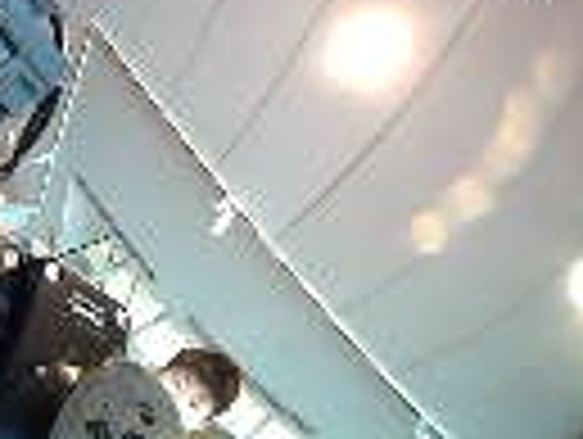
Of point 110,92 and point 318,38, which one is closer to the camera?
point 318,38

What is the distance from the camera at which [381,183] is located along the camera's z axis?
5.772 feet

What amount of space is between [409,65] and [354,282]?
3.615 feet

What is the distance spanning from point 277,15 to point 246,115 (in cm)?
60.1

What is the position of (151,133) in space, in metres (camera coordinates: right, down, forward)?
(-1.024, -0.593, 2.447)

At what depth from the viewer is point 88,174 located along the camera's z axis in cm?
313.2

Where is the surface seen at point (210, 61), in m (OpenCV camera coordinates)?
(-0.459, -0.930, 1.940)

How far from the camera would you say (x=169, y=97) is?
2211 mm

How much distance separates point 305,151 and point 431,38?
821mm

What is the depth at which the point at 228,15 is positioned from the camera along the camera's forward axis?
1751mm

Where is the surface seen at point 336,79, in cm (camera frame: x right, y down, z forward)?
(24.1, -63.1, 165.3)

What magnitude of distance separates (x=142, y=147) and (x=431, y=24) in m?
2.150

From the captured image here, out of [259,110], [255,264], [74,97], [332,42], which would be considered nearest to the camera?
[332,42]

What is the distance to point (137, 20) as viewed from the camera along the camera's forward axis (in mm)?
2087

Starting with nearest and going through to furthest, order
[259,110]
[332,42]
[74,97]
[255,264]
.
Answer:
[332,42]
[259,110]
[255,264]
[74,97]

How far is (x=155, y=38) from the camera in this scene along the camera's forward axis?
206.7 centimetres

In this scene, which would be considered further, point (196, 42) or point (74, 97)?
point (74, 97)

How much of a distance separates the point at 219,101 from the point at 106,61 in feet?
4.283

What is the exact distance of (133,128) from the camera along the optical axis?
8.349ft

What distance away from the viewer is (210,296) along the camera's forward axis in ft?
8.838

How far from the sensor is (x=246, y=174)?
2132 mm

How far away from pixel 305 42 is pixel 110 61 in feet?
5.873

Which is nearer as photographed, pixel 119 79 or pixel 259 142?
pixel 259 142
